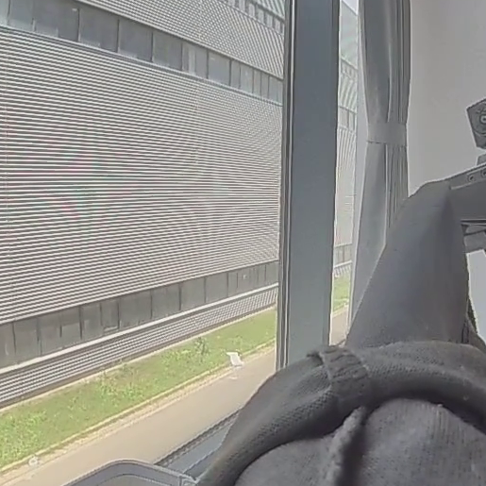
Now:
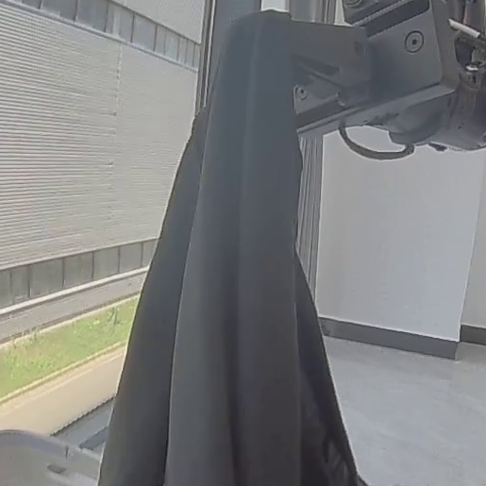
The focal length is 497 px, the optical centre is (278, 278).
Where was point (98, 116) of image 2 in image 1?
[180, 153]
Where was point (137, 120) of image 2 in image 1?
[217, 154]
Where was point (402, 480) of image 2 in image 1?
out of view
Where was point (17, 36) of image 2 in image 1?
[100, 79]
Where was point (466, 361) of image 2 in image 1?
out of view
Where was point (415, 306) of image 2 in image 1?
out of view
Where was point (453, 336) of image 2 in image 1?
out of view
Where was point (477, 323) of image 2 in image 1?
out of view
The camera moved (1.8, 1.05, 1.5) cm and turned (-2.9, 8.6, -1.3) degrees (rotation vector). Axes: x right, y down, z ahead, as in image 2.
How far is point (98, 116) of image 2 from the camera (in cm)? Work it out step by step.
In image 1: (180, 153)
Lens distortion: too large to triangulate
Depth by eye ~ 107.5 cm
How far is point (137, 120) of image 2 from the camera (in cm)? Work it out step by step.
In image 1: (217, 154)
Lens distortion: too large to triangulate
Depth by eye ~ 121.4 cm
